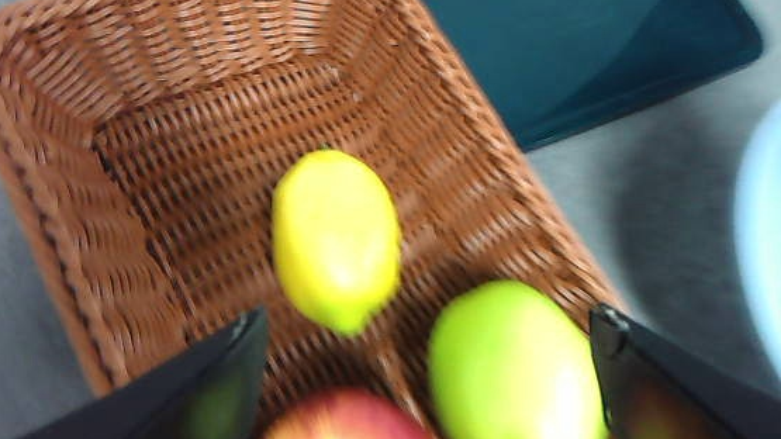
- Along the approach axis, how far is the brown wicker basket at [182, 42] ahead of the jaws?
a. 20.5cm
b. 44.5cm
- a.
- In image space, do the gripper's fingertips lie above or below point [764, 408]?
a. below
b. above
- b.
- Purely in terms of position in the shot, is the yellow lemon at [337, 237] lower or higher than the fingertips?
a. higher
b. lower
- a.
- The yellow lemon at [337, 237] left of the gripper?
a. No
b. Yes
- b.
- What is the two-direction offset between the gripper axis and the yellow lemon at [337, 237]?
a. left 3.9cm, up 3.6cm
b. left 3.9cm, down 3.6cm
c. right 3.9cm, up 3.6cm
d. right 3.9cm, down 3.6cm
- b.
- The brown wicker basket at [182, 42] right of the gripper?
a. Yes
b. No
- b.
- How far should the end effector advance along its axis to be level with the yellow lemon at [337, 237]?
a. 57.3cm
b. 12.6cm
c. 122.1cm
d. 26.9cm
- b.
